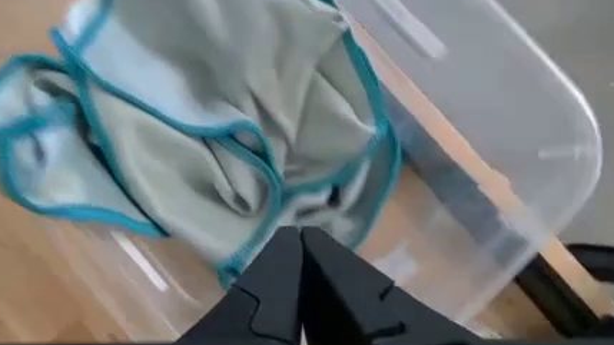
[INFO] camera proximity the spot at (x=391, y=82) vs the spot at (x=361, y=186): The spot at (x=361, y=186).
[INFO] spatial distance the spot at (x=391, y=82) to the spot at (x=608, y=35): 127cm.
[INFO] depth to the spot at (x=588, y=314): 33cm.
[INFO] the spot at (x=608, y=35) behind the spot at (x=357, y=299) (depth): 124cm.
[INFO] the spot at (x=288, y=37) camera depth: 23cm.
